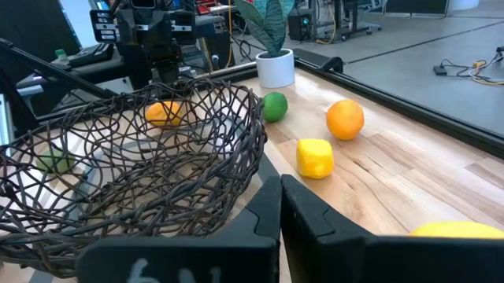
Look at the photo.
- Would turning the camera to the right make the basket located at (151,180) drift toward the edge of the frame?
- yes
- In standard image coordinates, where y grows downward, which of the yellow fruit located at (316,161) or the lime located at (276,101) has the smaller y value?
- the lime
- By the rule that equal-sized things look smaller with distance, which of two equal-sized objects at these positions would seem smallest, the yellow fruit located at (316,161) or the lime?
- the lime
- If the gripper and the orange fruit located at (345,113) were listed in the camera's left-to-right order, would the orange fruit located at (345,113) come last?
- yes
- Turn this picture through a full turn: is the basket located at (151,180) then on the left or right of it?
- left
